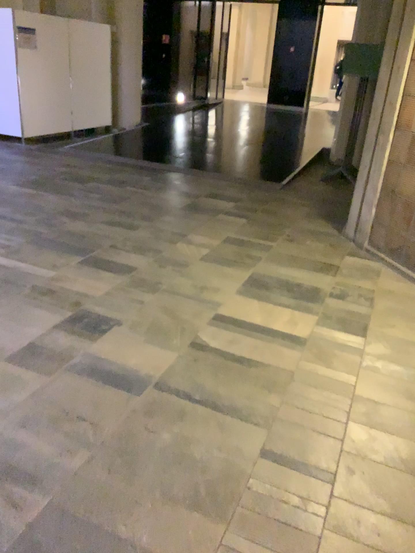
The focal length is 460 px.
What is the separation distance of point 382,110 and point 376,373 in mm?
2348

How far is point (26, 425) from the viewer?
76.5 inches

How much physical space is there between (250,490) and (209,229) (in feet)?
9.64

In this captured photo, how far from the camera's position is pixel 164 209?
16.0 feet

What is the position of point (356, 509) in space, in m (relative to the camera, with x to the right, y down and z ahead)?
(0.55, 0.88, 1.71)

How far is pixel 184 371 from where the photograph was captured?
239 centimetres

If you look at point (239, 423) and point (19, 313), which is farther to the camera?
point (19, 313)

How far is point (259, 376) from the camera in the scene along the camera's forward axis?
2404 mm

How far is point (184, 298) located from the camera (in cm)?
312

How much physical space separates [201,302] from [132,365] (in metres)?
0.82

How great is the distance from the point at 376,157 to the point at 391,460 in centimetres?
270

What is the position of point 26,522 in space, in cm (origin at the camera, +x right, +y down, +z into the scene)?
(-61, 85, 156)

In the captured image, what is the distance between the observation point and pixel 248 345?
2658 mm

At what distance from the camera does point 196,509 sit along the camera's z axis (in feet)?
5.42

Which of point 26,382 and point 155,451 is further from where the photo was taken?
point 26,382

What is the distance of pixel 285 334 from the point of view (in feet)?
9.16

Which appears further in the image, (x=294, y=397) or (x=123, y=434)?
(x=294, y=397)

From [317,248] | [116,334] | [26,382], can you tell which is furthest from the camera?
[317,248]

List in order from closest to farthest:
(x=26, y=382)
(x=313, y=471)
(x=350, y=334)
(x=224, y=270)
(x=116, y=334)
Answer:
1. (x=313, y=471)
2. (x=26, y=382)
3. (x=116, y=334)
4. (x=350, y=334)
5. (x=224, y=270)

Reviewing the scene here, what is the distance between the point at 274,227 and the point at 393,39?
1871 millimetres

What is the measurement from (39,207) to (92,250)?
130 cm

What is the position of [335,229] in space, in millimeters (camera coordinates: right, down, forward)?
(1293, -418, 4672)

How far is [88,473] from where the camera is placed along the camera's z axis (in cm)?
176
